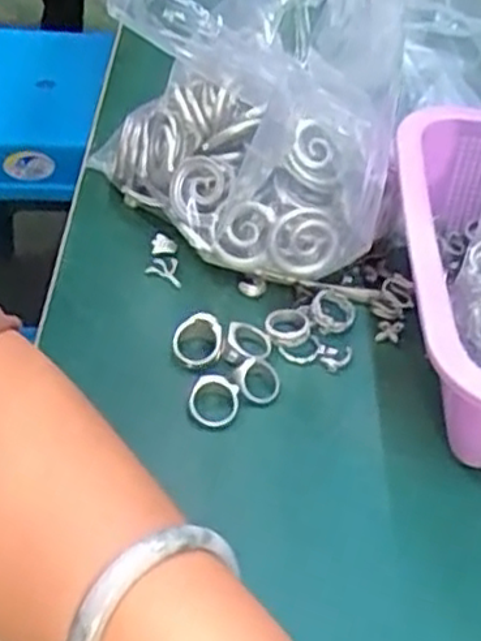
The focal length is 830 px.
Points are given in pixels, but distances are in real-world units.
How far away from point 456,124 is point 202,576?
303 mm

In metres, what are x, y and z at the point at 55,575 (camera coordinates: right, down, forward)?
(-0.059, 0.082, 0.267)

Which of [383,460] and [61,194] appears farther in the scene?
[61,194]

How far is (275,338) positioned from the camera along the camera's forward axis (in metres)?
0.426

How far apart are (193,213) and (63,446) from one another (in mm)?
189

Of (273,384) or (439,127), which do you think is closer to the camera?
(273,384)

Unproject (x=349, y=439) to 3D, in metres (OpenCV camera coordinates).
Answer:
(0.052, 0.056, 0.391)

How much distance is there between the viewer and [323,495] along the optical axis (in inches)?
14.64

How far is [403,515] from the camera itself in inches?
14.51

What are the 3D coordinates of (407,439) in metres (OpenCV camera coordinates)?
(0.079, 0.057, 0.393)

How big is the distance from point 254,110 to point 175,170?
5.3cm

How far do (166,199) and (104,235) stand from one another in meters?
0.047

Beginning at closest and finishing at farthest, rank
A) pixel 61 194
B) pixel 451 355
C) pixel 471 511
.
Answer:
pixel 451 355
pixel 471 511
pixel 61 194

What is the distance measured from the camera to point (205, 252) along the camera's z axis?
453 millimetres

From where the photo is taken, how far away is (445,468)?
38.4cm

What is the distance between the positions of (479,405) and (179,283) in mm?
192

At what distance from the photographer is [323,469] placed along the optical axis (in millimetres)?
380

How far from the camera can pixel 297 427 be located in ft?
1.293

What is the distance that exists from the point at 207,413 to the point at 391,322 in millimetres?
120

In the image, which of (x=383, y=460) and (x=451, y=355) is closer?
(x=451, y=355)

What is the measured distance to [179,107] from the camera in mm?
461

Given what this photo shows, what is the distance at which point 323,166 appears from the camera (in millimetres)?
429

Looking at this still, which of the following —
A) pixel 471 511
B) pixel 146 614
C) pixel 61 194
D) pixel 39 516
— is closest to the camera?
pixel 146 614
